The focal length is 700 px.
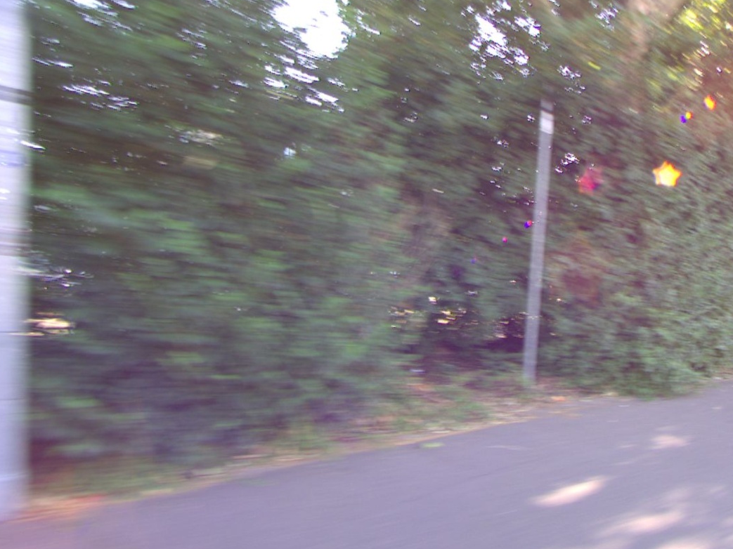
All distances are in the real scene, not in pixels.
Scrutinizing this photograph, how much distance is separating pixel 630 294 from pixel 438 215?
221cm

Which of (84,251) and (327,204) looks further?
(327,204)

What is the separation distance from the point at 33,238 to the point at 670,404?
586 cm

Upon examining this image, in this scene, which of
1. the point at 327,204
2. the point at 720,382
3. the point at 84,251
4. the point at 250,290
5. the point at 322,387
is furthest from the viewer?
the point at 720,382

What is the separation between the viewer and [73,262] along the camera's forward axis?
4.46m

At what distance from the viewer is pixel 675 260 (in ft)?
28.0

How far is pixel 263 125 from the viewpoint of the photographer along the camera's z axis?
5486mm

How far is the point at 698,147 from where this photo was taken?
8530 mm

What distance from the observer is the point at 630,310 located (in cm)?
774

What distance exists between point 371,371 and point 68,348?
87.9 inches

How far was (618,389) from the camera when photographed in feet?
24.6

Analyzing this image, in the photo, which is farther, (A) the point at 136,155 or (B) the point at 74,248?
(A) the point at 136,155

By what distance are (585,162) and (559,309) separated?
1675 mm

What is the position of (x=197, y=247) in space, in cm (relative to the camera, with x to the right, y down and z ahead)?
(-133, -20, 563)

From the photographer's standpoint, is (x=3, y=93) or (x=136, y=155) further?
(x=136, y=155)

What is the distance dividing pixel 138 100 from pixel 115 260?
101cm

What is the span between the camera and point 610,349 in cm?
761

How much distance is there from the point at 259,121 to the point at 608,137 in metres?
4.52

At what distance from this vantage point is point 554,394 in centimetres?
715

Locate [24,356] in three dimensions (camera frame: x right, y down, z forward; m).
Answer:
(-2.21, 0.52, 4.67)

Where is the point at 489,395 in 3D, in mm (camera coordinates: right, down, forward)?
(1232, 1163, 6869)

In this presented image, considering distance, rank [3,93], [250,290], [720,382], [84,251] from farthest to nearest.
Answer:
[720,382] → [250,290] → [84,251] → [3,93]

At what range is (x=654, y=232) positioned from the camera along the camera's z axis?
786cm
